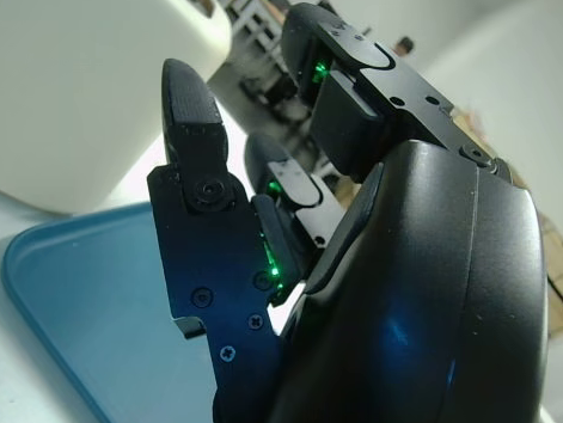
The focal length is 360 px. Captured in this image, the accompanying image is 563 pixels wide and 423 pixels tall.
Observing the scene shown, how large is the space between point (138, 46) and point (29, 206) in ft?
0.405

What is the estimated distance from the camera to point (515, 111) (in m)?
2.958

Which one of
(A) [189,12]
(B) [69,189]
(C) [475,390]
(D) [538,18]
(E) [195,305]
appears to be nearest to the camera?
(C) [475,390]

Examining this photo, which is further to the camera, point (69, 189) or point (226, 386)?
point (69, 189)

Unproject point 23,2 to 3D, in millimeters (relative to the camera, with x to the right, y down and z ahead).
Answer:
(-117, -95, 167)

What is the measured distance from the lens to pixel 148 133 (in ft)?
0.746

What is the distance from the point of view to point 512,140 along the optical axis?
118.96 inches

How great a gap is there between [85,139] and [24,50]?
0.051 metres

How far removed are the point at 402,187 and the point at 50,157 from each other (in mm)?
214

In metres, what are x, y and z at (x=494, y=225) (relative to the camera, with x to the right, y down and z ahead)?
(0.040, 0.003, 0.067)

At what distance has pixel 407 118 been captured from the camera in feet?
0.301

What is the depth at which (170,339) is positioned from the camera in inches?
9.49

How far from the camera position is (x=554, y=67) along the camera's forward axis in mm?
2838

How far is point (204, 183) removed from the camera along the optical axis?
81 millimetres

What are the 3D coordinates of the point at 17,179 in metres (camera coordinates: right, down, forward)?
(-0.155, -0.018, 0.214)

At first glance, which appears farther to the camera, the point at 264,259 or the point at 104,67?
the point at 104,67

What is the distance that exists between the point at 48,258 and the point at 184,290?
0.183 meters

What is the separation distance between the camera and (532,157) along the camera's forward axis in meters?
3.040

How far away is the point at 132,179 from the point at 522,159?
3546 mm

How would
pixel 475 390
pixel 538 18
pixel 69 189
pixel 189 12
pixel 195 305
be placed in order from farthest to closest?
pixel 538 18
pixel 69 189
pixel 189 12
pixel 195 305
pixel 475 390

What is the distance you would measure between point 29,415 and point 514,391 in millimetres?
201

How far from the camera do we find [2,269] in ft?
0.620

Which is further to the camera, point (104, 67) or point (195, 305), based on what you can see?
point (104, 67)
